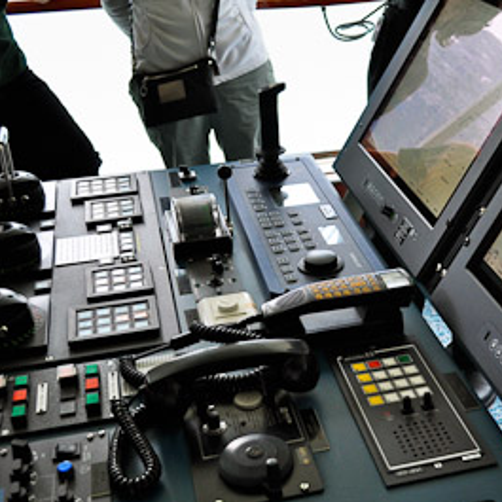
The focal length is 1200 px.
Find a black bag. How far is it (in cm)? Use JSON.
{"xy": [177, 93], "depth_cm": 355.0}
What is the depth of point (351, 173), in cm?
288.1
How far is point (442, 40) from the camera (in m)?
2.70
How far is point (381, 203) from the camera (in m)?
2.70
